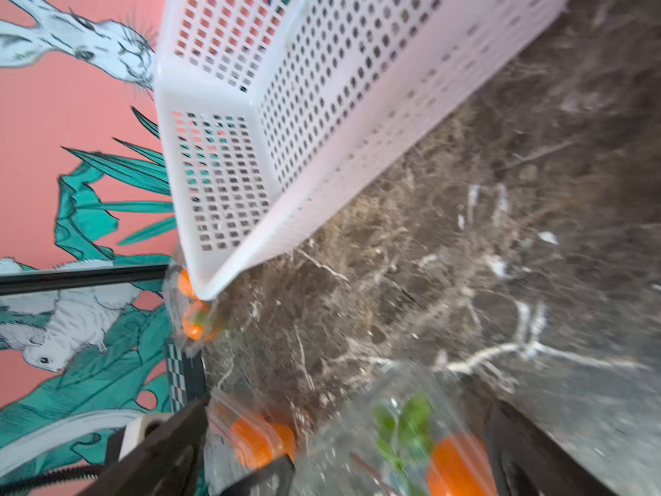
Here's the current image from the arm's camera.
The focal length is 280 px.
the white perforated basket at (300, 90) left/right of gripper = left
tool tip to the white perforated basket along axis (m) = 0.278
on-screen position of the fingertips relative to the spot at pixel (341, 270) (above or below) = below
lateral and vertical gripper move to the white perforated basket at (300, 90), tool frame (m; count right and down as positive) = [-0.051, -0.102]
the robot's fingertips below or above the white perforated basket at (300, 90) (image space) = below
